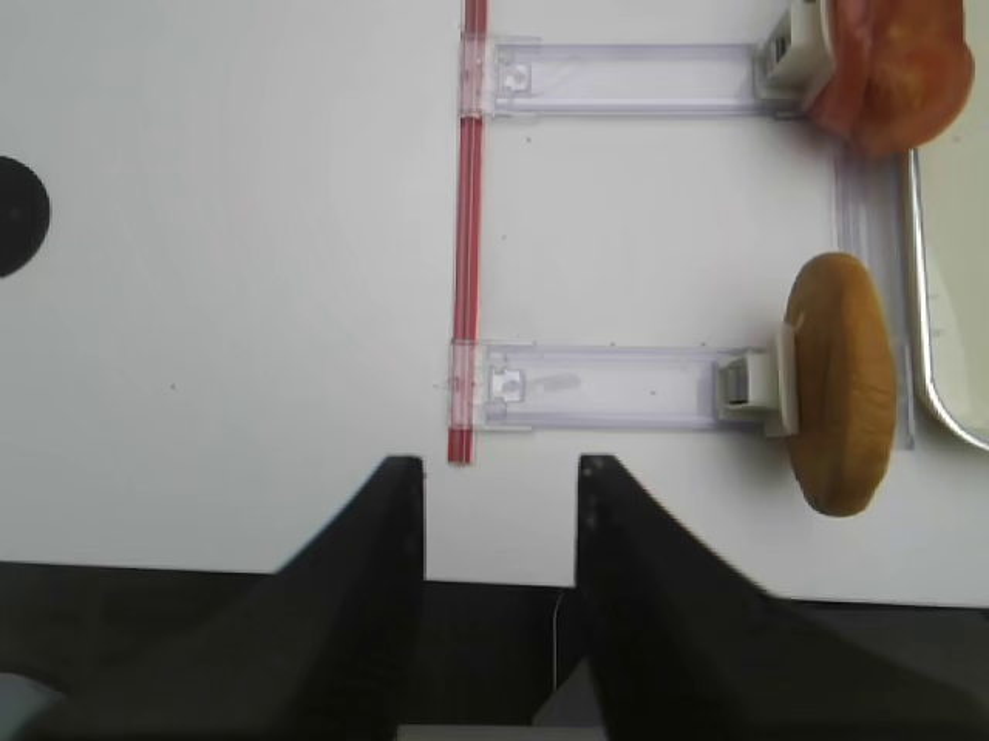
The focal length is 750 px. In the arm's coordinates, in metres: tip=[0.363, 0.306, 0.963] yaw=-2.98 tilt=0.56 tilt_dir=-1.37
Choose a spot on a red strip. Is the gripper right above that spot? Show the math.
Red strip: pixel (469, 304)
Where the gripper would land: (509, 487)
Gap right in the picture ≈ -0.016 m
Gap up in the picture ≈ 0.080 m
Picture right, in the arm's axes = (cos(yaw), sin(yaw)) = (cos(-2.98), sin(-2.98)) = (-0.987, -0.161)
Picture up, in the arm's axes = (-sin(yaw), cos(yaw)) = (0.161, -0.987)
Move = gap right * picture right + gap up * picture up = -0.016 * (-0.987, -0.161) + 0.080 * (0.161, -0.987) = (0.029, -0.076) m
New position = tip + move = (0.363, 0.306) + (0.029, -0.076) = (0.392, 0.230) m
Distance to move = sqrt(0.029^2 + (-0.076)^2) = 0.081 m
Lined up (within 0.02 m)? 0.081 >= 0.02, so no
